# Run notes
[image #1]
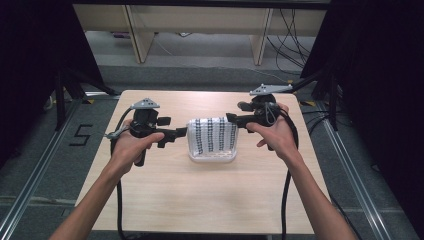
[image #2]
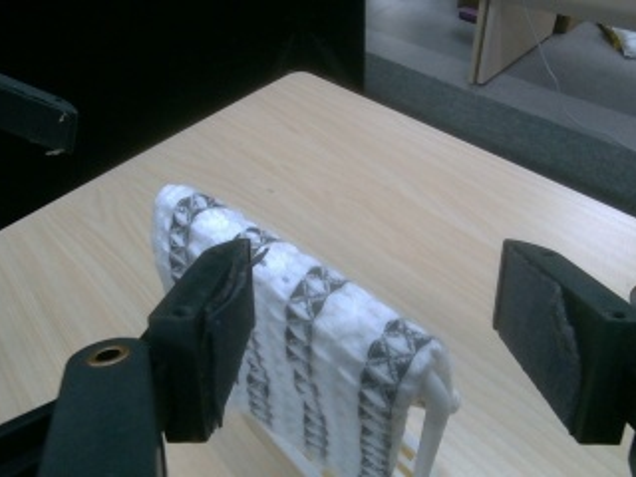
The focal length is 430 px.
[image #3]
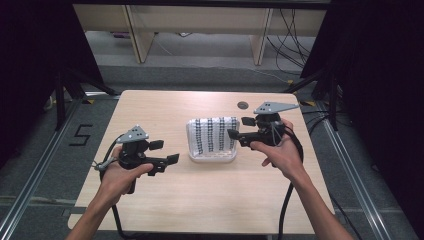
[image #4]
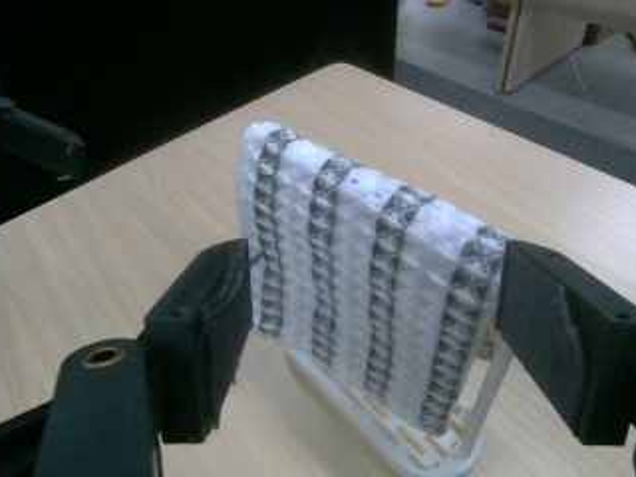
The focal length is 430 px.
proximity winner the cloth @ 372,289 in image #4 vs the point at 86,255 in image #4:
The cloth @ 372,289 in image #4
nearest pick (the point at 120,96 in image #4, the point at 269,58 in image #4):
The point at 120,96 in image #4
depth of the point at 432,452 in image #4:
27 cm
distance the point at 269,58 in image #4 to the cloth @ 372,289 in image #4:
129 cm
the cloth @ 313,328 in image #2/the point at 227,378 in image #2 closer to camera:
The point at 227,378 in image #2
